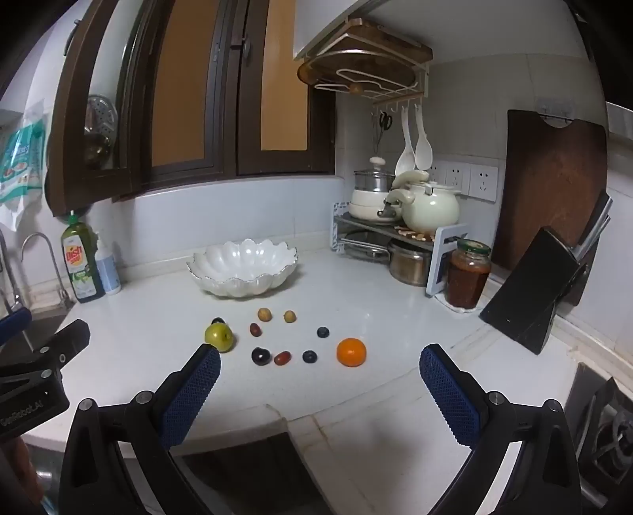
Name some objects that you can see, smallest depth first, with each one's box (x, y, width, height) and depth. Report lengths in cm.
orange tangerine: [337, 338, 30, 29]; 34.0 cm
dark blueberry: [251, 347, 20, 19]; 34.2 cm
dark blueberry: [274, 351, 18, 15]; 34.7 cm
dark blueberry: [302, 350, 16, 14]; 35.5 cm
glass jar: [446, 239, 45, 70]; 44.7 cm
stainless steel pot: [338, 238, 94, 49]; 58.5 cm
stainless steel pot: [354, 170, 41, 23]; 65.7 cm
white scalloped bowl: [187, 239, 111, 59]; 67.3 cm

